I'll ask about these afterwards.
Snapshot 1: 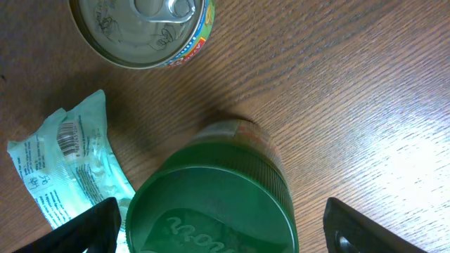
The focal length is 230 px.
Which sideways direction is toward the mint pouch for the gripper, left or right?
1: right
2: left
2
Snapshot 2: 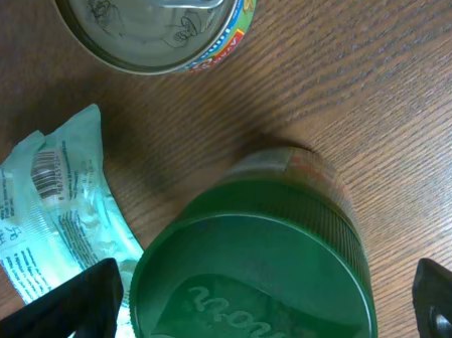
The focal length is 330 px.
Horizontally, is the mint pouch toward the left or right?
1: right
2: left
2
